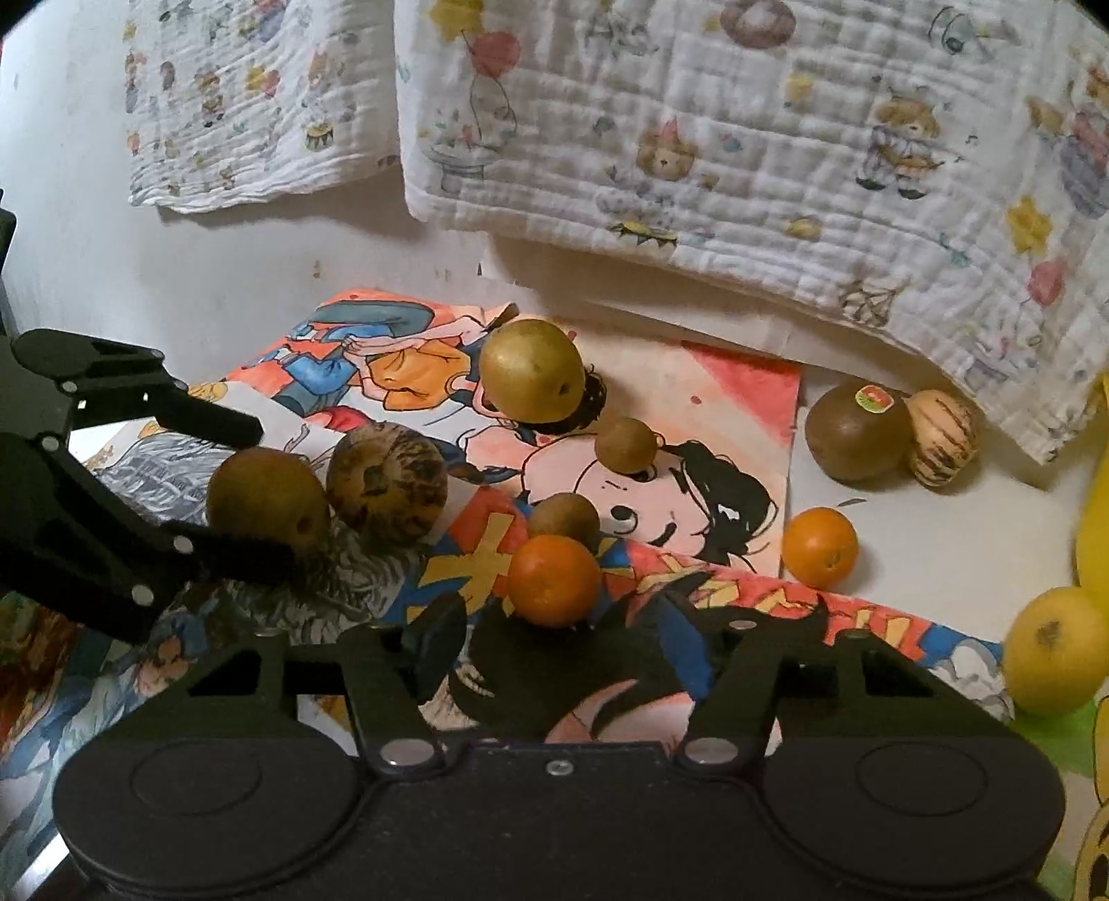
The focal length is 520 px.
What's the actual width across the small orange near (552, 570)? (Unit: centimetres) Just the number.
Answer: 3.3
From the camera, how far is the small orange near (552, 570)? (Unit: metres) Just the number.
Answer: 0.174
